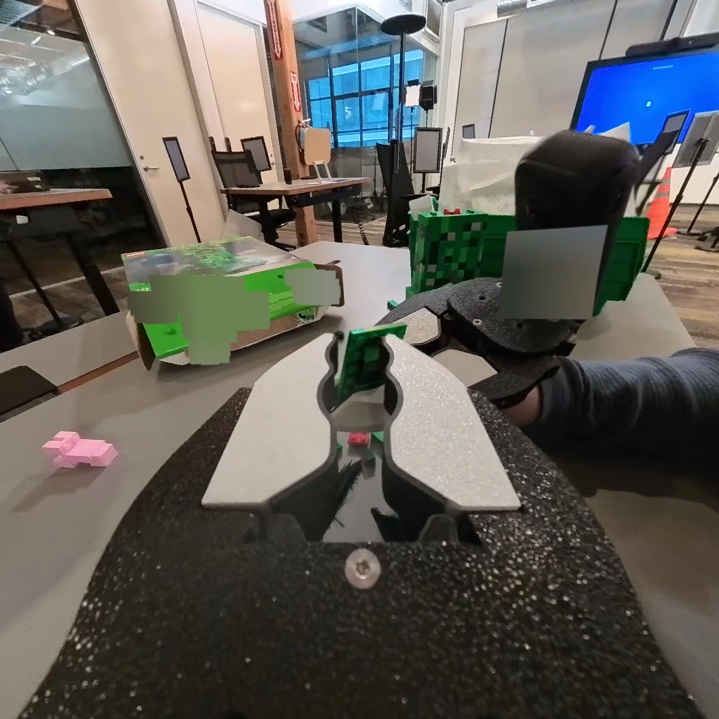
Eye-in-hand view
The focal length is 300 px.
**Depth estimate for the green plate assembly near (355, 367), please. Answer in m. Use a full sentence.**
As far as I can tell, the green plate assembly near (355, 367) is 0.148 m from the camera.

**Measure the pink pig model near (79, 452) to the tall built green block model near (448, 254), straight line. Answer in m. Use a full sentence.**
The 3D distance between the pink pig model near (79, 452) and the tall built green block model near (448, 254) comes to 0.373 m.

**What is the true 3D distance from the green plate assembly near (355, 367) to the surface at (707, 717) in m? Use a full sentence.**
Taking depth into account, the green plate assembly near (355, 367) and the surface at (707, 717) are 0.205 m apart.

